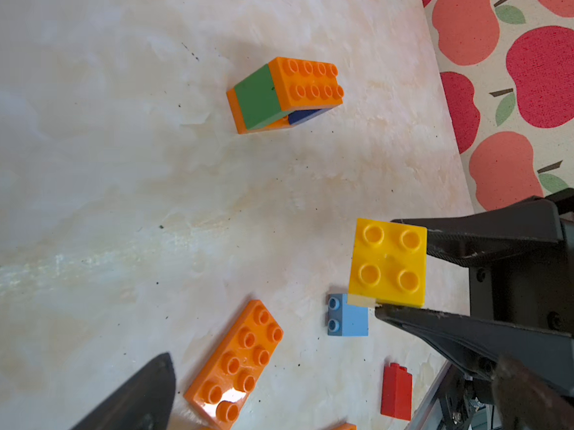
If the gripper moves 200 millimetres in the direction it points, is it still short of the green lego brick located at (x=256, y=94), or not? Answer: no
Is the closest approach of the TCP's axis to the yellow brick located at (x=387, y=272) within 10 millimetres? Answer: no
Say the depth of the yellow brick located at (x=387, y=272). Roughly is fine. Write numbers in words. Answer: one hundred thirty-two millimetres
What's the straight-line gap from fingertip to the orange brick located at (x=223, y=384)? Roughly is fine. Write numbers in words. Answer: one hundred twenty-seven millimetres
